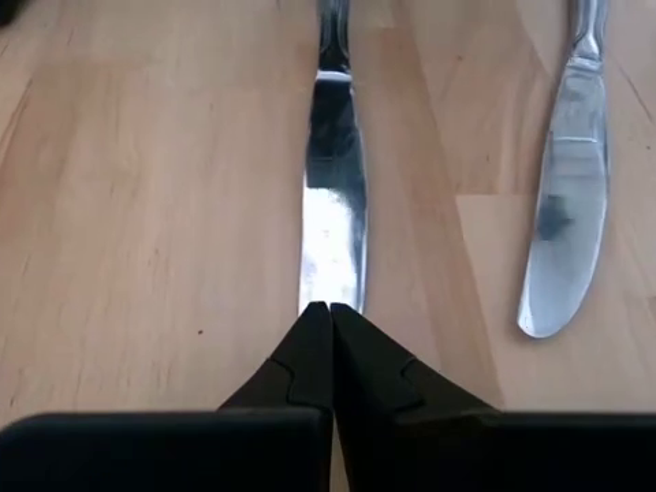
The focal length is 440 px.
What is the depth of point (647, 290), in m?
0.115
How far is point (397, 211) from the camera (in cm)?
12.8
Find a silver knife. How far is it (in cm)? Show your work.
Location: (576, 172)
Opposite edges: (543, 164), (608, 174)
Size in the image = √((608 − 543)² + (174 − 164)²) = 66 px
Actual size ≈ 1.8 cm
Distance = focal length × actual size ÷ size in the image = 440 × 1.8 ÷ 66 = 12.0 cm
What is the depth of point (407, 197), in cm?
13.0
